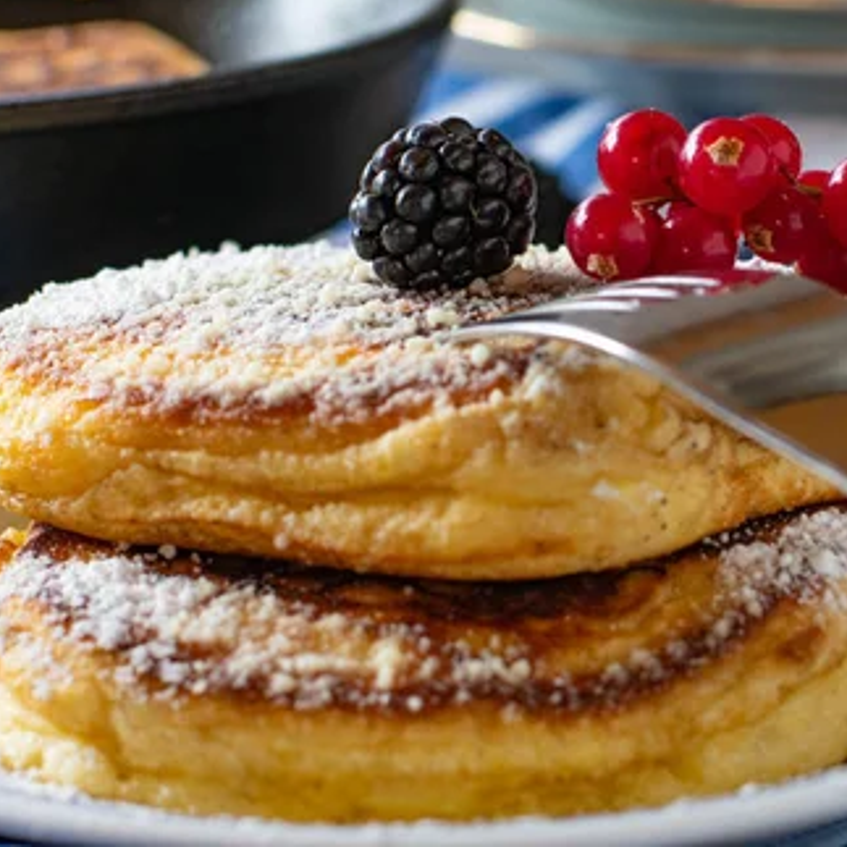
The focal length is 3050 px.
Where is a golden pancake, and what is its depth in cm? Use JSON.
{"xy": [444, 672], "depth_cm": 30.9}
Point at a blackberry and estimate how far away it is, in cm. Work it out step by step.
Position in the image: (444, 205)
Endpoints: (350, 239), (533, 174)
Apparent size = sqrt((533 - 350)**2 + (239 - 174)**2) = 194 px
Real size ~ 2.2 cm
Distance from the camera = focal length * real size / apparent size = 3050 * 2.2 / 194 = 34.6 cm
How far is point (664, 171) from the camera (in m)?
0.356
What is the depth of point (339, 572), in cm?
32.7
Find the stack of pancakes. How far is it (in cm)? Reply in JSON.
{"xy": [402, 554], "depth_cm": 31.7}
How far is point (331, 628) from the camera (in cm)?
31.4
